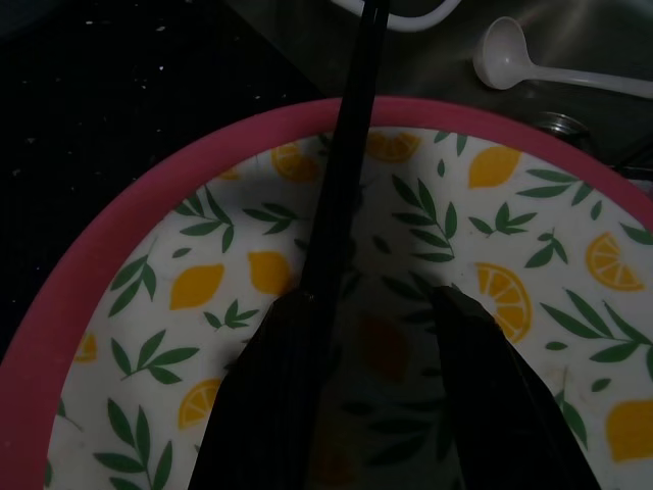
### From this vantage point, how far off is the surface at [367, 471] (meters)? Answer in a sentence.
From the viewpoint of this photo, the surface at [367, 471] is 0.111 m away.

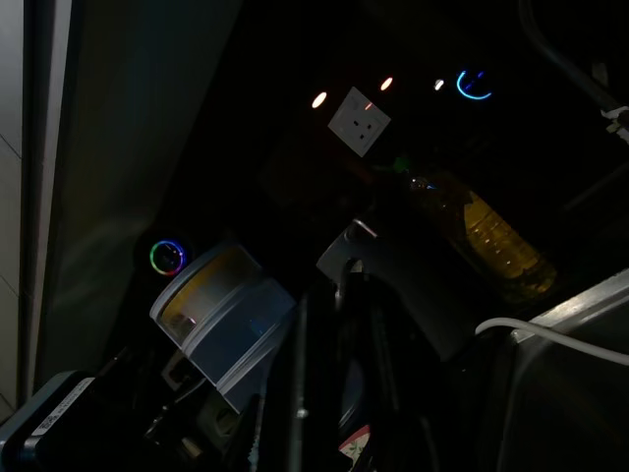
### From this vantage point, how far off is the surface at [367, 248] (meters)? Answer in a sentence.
From the viewpoint of this photo, the surface at [367, 248] is 0.574 m away.

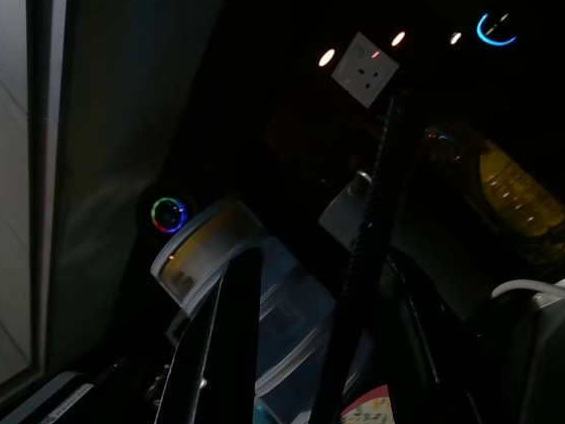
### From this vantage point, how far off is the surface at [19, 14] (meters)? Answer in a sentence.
From the viewpoint of this photo, the surface at [19, 14] is 0.399 m away.

